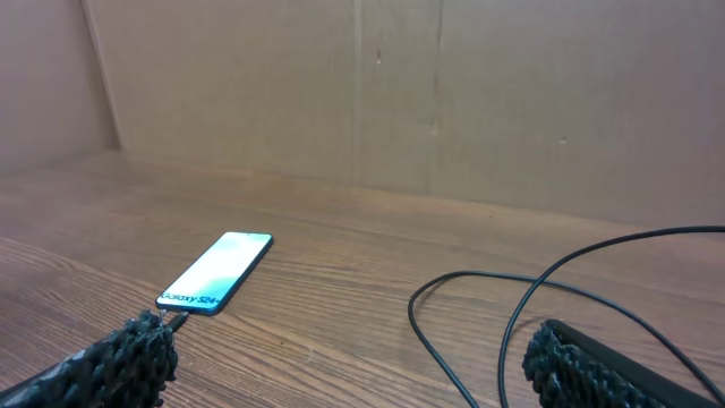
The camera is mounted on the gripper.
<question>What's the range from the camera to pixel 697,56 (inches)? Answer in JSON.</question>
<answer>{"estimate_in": 17.4}</answer>
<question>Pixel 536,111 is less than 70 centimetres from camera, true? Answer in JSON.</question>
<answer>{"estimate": true}</answer>
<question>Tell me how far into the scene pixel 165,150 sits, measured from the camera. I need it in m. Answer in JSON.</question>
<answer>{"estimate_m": 0.883}</answer>
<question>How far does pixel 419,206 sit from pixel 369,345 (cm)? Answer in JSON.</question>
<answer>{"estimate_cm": 30.4}</answer>
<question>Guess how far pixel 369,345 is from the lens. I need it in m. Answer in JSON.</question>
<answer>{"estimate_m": 0.337}</answer>
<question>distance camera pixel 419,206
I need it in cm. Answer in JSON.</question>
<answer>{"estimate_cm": 60.0}</answer>
